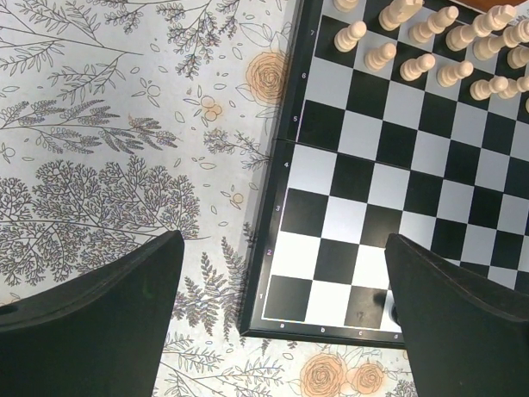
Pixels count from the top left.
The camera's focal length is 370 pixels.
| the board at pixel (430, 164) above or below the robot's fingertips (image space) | above |
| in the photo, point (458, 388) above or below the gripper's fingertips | below |
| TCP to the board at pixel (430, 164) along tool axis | 5.0 inches |
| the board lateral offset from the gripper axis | 4.5 inches to the right |
